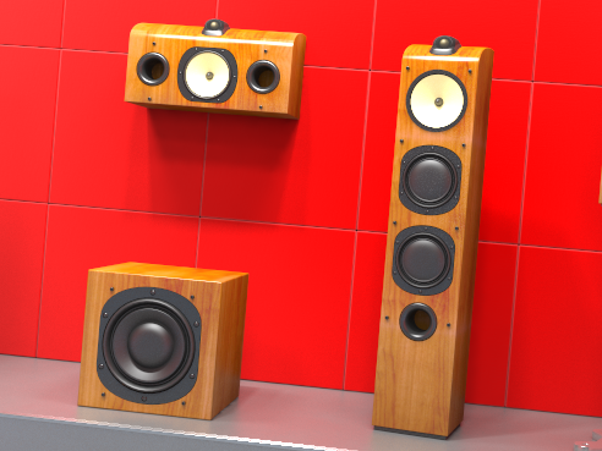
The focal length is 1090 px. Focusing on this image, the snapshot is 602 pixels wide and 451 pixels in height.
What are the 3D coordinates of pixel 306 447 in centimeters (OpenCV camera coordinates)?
(1, 53, 260)

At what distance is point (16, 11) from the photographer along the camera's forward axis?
352 cm

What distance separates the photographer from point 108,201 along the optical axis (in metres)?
3.49

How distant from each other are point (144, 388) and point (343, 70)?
1.17 meters

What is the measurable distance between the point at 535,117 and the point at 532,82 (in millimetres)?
110

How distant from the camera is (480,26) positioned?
3.30 meters

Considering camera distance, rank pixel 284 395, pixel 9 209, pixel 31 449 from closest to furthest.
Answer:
1. pixel 31 449
2. pixel 284 395
3. pixel 9 209

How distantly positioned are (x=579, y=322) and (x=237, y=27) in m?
1.40

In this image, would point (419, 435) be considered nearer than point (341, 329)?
Yes

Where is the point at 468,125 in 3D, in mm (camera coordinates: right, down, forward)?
(430, -258, 2773)

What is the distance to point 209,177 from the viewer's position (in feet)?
11.3

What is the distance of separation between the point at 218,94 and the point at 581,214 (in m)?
1.15

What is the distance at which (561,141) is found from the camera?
3.27m

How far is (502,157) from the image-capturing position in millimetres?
3293

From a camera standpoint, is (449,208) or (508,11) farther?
(508,11)

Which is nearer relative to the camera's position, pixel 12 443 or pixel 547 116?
pixel 12 443

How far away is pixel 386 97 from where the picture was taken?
11.0ft

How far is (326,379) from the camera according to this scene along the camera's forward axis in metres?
3.39

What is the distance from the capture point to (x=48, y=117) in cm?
351

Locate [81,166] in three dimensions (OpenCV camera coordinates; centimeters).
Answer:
(-70, -19, 350)

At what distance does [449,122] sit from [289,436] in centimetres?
90

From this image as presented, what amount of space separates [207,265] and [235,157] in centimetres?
36

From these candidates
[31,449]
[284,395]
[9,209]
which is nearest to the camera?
[31,449]
